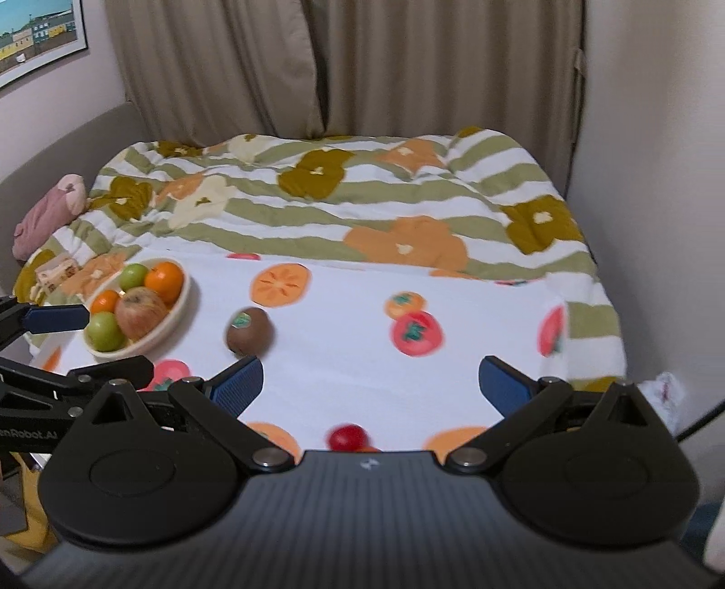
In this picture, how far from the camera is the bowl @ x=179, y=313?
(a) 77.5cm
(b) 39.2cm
(b)
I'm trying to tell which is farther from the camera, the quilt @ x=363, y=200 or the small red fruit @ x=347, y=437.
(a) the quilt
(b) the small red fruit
(a)
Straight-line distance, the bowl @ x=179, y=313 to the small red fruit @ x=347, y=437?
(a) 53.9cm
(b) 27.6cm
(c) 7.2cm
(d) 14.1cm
(b)
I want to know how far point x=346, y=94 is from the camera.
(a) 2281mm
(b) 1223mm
(b)
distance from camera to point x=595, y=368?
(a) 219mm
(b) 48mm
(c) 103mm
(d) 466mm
(d)
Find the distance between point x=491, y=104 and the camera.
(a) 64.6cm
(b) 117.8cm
(b)
